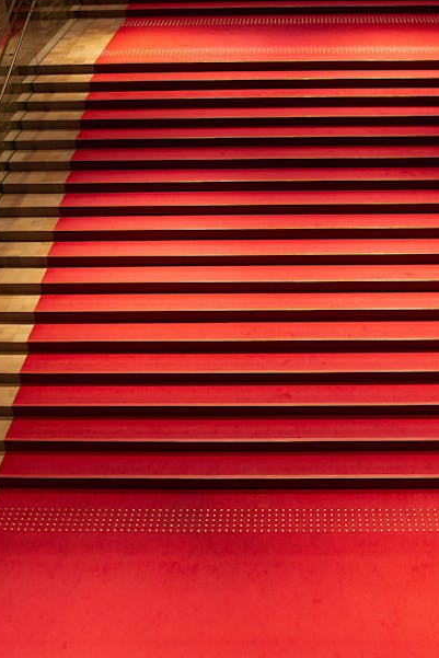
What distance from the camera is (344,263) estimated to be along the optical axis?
703 centimetres

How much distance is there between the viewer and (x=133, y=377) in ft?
21.5

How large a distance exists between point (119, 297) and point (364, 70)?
339 centimetres

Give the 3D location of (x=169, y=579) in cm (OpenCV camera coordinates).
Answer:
(-30, 152, 539)

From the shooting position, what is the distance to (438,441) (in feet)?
19.5

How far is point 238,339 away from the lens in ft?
21.6

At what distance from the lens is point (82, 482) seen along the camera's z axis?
6094 mm

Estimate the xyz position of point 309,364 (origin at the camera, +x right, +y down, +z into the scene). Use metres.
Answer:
(0.67, 0.26, 6.45)

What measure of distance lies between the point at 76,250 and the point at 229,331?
157 centimetres

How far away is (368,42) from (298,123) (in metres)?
1.67

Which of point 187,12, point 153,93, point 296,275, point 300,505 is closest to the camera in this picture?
point 300,505

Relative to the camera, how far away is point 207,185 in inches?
299

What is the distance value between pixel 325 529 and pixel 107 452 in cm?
167

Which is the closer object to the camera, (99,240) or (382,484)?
(382,484)

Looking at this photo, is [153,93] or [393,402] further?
[153,93]

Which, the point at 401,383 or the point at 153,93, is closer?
the point at 401,383

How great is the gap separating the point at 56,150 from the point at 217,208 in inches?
69.5

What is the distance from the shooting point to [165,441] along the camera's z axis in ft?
20.2

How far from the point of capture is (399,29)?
9.16 meters

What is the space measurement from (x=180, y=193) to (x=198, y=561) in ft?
11.2

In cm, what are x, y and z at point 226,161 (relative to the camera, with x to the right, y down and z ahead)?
(6, -150, 772)

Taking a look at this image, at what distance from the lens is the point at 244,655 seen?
4941 millimetres

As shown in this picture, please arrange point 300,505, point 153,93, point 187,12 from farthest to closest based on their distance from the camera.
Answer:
point 187,12
point 153,93
point 300,505
